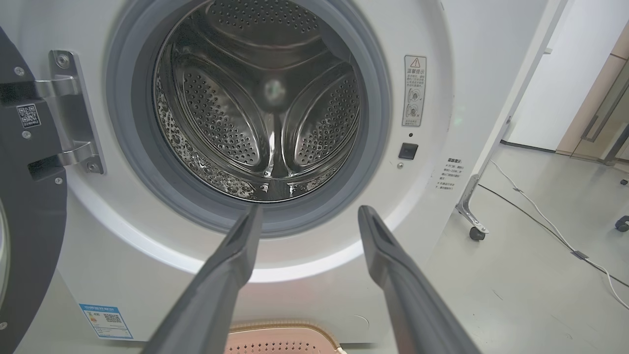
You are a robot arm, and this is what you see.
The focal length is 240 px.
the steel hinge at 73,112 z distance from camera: 26 centimetres
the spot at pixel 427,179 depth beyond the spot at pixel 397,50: 7 centimetres
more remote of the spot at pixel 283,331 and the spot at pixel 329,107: The spot at pixel 329,107
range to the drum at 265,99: 58 centimetres
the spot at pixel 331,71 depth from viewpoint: 55 centimetres
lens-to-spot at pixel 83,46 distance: 23 centimetres
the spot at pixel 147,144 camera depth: 30 centimetres
